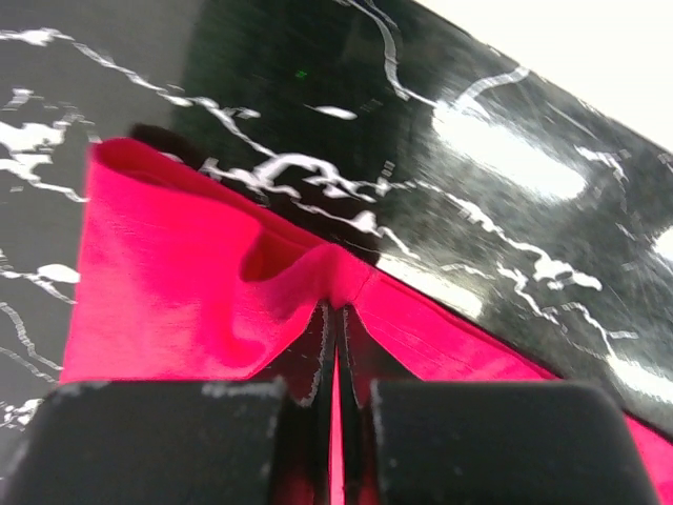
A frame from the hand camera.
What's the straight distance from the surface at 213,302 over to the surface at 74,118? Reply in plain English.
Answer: The vector from the surface at 213,302 to the surface at 74,118 has a length of 8.0 centimetres.
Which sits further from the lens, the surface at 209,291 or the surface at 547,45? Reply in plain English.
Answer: Between the surface at 209,291 and the surface at 547,45, the one that lies farther from the camera is the surface at 209,291.
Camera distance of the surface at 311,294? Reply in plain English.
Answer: The z-distance from the camera to the surface at 311,294 is 15.6 centimetres.
